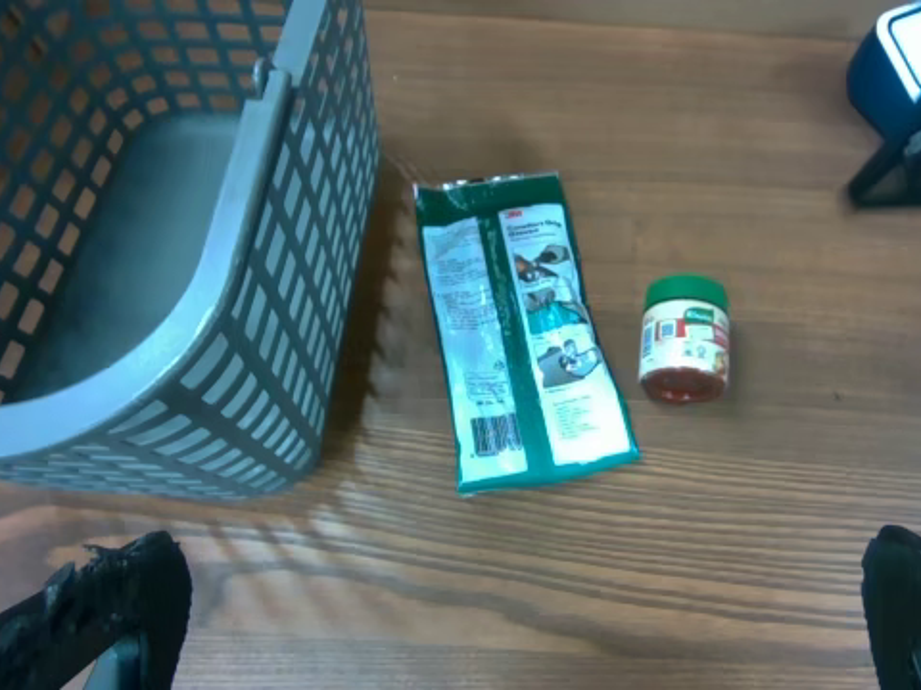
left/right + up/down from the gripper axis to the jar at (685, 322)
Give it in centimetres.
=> Aligning the claw with the jar at (685, 322) in gripper coordinates takes 10.7 centimetres to the right and 11.5 centimetres down.
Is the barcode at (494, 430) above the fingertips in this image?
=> Yes.
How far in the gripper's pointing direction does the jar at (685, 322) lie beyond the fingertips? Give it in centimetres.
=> 35.0 centimetres from the fingertips.
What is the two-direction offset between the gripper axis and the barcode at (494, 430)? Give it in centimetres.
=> Move the gripper 3.5 centimetres to the left and 19.3 centimetres down.
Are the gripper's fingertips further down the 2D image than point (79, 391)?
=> Yes.
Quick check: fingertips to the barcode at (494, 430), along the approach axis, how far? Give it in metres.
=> 0.325 metres from the fingertips.
